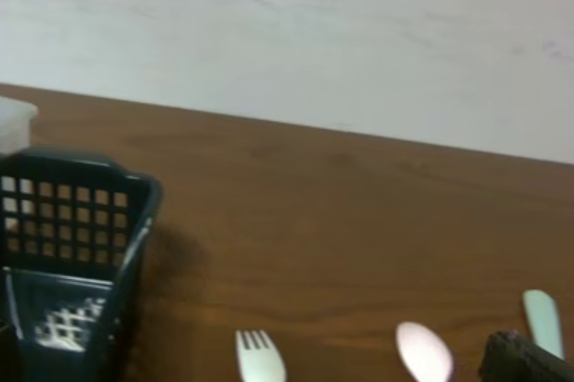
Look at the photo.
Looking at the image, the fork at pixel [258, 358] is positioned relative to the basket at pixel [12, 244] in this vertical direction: down.
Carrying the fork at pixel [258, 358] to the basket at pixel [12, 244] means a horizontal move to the left in the frame.
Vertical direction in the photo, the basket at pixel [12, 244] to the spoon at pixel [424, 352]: down.
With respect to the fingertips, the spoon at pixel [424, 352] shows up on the right side of the frame.
